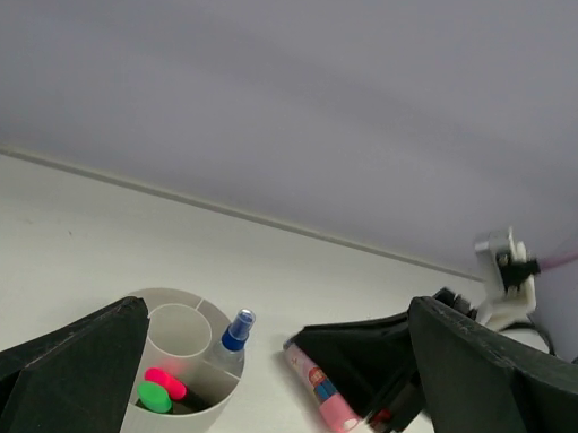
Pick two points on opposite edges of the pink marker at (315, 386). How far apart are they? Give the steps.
Real size ≈ 12.8 cm
Edge pixels: (284, 346), (349, 430)
Size in pixels = sqrt((349 - 284)^2 + (430 - 346)^2) = 106 px
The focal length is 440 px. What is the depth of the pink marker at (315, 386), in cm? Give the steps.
Distance = focal length * real size / size in pixels = 440 * 12.8 / 106 = 53.1 cm
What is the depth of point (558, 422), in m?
0.067
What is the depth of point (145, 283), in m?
0.582
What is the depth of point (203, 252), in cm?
67.4
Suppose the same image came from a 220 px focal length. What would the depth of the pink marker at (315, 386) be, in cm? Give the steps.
Distance = focal length * real size / size in pixels = 220 * 12.8 / 106 = 26.6 cm
